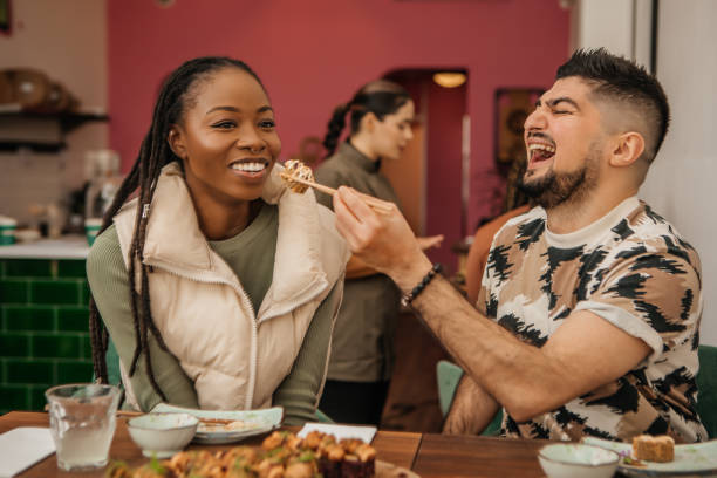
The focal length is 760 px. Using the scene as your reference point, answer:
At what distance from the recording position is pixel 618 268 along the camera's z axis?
1382 millimetres

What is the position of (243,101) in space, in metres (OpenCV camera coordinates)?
(-0.25, -0.30, 1.65)

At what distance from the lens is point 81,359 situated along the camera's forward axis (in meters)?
3.28

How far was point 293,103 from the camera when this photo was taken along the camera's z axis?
22.3ft

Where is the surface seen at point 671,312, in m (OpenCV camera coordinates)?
(0.55, 0.13, 1.33)

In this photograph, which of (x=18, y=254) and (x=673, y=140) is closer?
(x=673, y=140)

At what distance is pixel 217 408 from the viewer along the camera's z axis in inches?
61.5

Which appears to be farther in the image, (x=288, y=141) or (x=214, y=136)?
(x=288, y=141)

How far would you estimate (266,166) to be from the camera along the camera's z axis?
168cm

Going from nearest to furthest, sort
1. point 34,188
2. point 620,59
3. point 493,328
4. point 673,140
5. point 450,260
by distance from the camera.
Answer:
point 493,328
point 620,59
point 673,140
point 34,188
point 450,260

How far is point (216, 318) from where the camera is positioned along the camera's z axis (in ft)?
5.06

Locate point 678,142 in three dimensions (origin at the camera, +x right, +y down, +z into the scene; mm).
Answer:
(993, -300, 2342)

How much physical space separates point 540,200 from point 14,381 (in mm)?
2666

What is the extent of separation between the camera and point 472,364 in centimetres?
130

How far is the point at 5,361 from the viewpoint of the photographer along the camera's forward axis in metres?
3.32

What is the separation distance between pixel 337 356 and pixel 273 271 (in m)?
1.20

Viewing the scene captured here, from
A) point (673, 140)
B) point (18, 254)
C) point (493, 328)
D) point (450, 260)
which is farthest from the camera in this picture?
point (450, 260)

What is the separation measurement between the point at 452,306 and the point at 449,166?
8831 mm

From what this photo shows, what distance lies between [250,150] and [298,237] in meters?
0.22

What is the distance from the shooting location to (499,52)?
6.59 meters

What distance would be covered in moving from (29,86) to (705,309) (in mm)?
5134

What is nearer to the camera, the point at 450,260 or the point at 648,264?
the point at 648,264

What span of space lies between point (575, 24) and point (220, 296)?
17.4 ft
